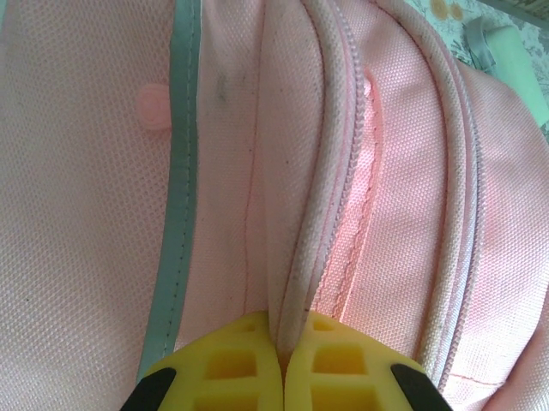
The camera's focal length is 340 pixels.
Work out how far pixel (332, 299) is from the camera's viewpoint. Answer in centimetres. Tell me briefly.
Roughly 10.1 centimetres from the viewpoint.
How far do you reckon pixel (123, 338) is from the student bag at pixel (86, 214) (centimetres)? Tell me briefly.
Close to 4.2 centimetres.
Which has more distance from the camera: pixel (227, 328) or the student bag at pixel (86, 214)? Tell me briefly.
The student bag at pixel (86, 214) is farther.
